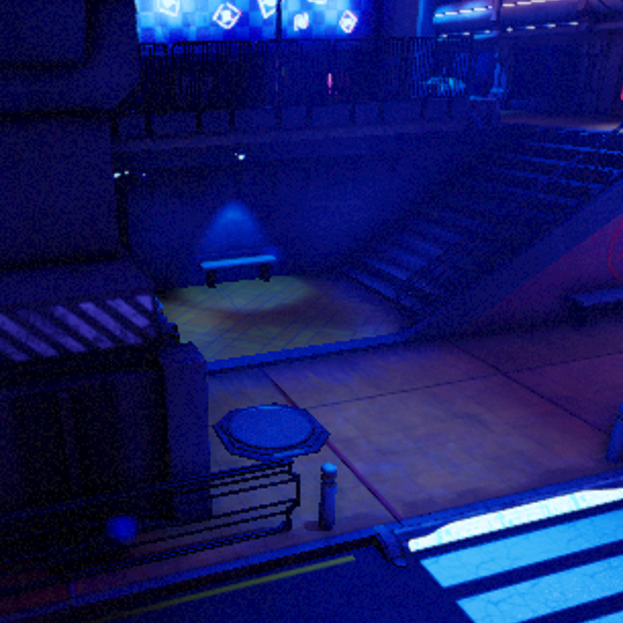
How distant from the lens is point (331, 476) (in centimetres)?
947

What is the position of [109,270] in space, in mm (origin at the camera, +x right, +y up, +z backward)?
(-2827, 546, -8781)

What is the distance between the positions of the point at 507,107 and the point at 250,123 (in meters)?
17.0

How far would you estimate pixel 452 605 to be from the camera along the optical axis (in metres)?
8.77

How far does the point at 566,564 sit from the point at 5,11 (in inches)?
398

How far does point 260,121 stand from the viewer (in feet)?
66.5

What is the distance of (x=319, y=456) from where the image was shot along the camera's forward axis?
11745 mm

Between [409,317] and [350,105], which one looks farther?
[350,105]

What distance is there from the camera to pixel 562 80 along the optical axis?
3043cm

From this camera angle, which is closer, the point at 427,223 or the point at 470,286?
the point at 470,286

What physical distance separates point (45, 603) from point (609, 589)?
7.62 m

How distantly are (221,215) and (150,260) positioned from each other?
2.64m

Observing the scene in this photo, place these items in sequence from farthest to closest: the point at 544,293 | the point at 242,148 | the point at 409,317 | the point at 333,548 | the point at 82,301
the point at 242,148 > the point at 544,293 > the point at 409,317 > the point at 333,548 > the point at 82,301

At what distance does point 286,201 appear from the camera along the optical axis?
70.1ft

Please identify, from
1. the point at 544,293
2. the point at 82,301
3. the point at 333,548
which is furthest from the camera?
the point at 544,293

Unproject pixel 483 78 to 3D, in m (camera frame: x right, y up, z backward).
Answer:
(7.90, 11.06, -34.68)

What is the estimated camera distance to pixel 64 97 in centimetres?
786

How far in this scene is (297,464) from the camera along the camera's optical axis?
1145cm

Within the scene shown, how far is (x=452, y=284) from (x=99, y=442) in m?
10.9

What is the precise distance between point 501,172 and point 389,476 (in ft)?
45.6

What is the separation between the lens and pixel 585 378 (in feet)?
50.4

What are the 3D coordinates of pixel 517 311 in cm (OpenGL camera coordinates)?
(519, -11, -1822)

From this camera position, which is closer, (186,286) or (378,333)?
(378,333)
